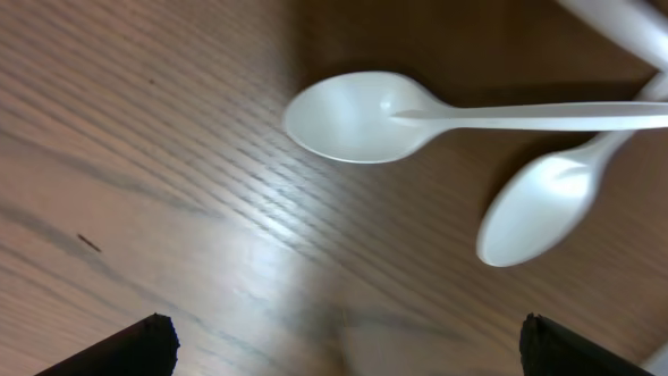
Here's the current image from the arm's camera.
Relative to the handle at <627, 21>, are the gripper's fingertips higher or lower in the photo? Lower
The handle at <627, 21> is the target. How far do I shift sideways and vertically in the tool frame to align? Right by 10.5 centimeters, then up by 7.4 centimeters
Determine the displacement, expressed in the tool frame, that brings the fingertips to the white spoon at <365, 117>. Right by 1.0 centimeters, then up by 3.7 centimeters, then forward by 8.3 centimeters
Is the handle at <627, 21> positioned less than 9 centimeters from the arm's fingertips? No
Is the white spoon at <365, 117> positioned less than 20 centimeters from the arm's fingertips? Yes
